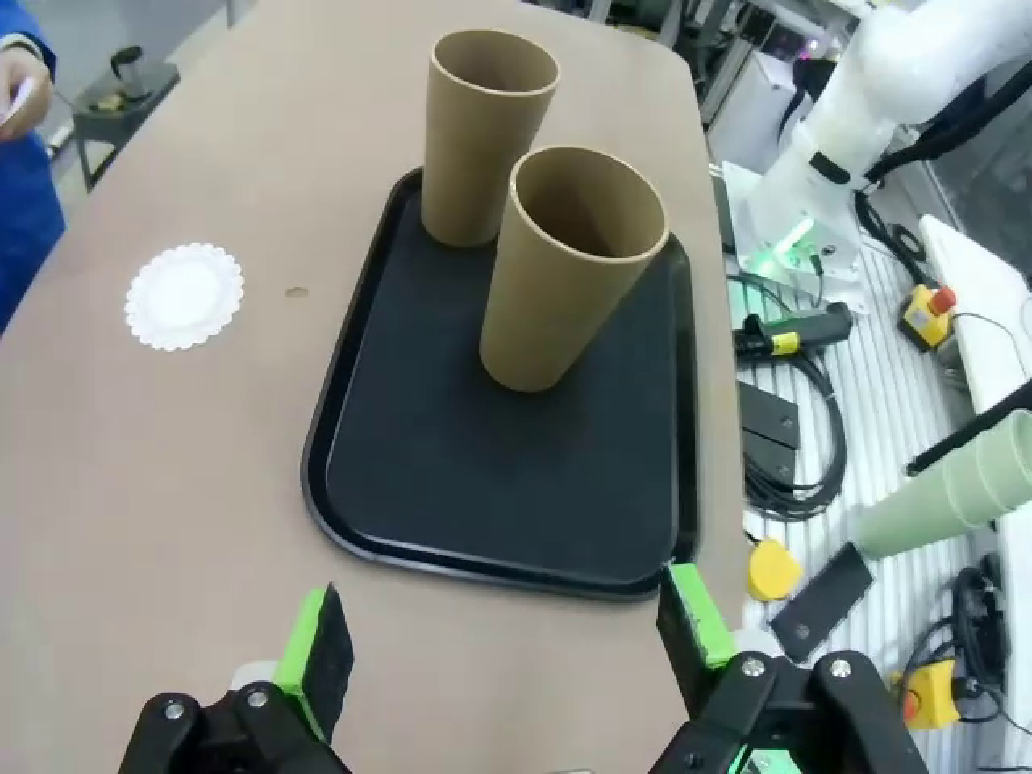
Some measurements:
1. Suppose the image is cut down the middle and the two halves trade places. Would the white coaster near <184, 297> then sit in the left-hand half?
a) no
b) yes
a) no
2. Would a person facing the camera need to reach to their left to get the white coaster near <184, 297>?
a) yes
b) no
b) no
